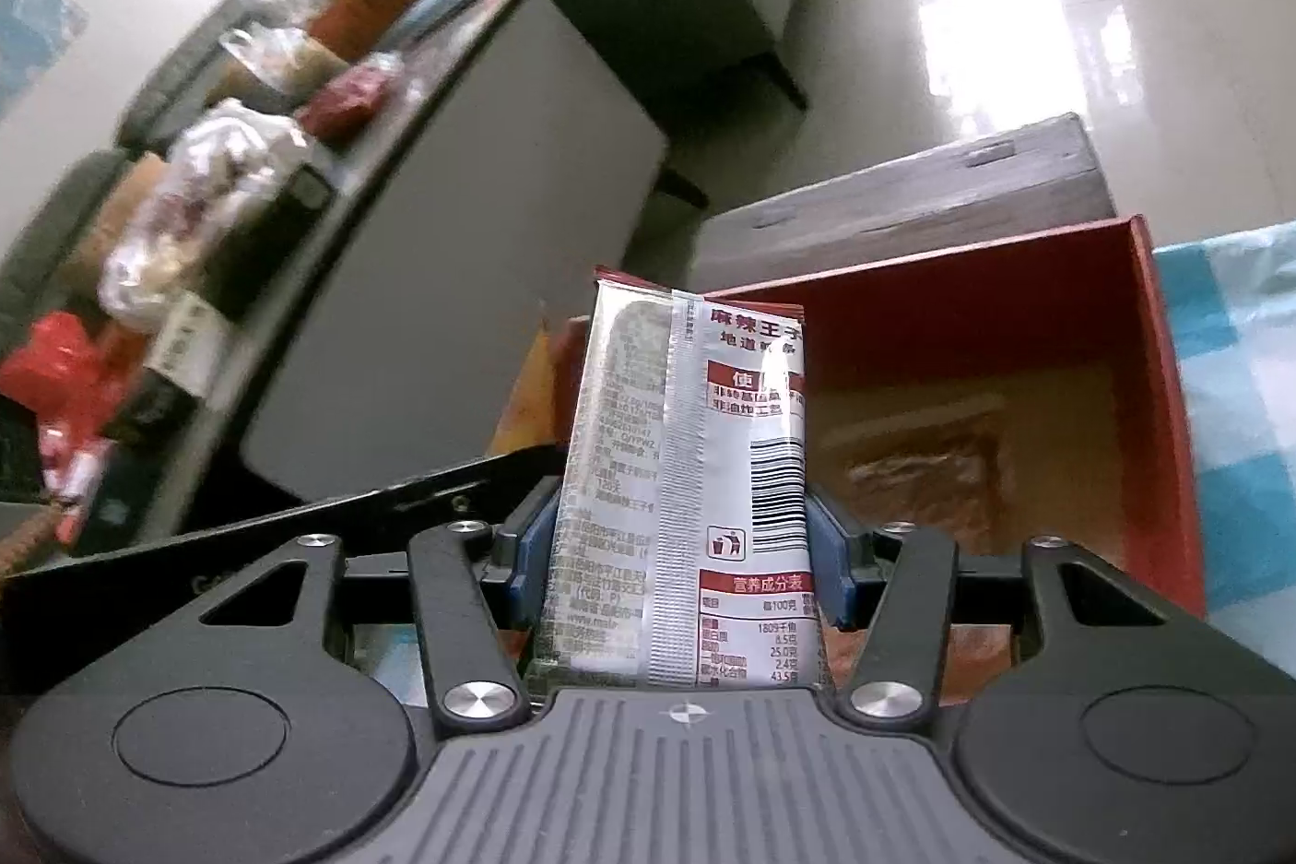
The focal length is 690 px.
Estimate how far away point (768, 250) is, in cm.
43.6
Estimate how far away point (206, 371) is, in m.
0.476
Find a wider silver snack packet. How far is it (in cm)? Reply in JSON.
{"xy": [689, 471], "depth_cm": 12.4}
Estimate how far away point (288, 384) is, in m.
0.453
